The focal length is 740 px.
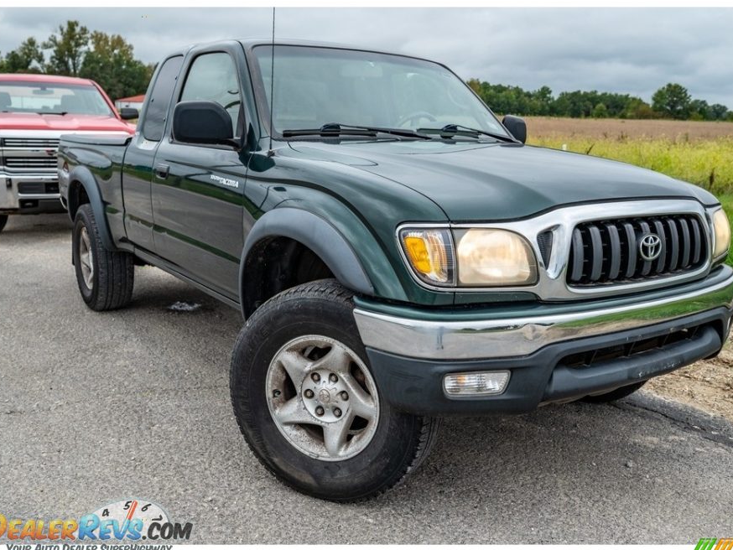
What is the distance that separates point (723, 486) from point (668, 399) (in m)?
1.00

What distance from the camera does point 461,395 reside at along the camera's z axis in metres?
2.48

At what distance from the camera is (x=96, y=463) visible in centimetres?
322

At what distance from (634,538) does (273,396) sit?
4.79ft

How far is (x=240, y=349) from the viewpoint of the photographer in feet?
9.94

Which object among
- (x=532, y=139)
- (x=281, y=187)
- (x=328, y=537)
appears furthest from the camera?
(x=532, y=139)

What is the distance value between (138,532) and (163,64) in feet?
10.6

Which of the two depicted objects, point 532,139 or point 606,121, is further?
point 606,121

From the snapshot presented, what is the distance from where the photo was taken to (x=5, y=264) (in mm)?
7479

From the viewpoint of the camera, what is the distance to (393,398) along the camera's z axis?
2.53 metres

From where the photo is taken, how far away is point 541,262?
2.52 m

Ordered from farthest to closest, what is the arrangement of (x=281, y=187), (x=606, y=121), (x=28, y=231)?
(x=606, y=121)
(x=28, y=231)
(x=281, y=187)

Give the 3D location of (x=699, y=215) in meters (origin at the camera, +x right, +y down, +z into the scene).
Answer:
(1.36, -0.24, 3.02)

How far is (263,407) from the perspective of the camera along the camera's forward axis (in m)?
3.01

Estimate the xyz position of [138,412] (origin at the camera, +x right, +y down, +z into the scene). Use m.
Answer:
(-1.15, 0.70, 3.77)

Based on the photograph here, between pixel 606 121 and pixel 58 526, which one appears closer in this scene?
pixel 58 526

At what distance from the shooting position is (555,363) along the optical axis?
2.49m

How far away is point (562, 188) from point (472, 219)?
44 cm

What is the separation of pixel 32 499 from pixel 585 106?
162ft

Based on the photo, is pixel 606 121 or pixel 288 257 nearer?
pixel 288 257

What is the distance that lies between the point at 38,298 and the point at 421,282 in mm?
4584

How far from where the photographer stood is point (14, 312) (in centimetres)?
566

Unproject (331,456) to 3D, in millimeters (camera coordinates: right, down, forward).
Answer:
(-135, 704, 2880)
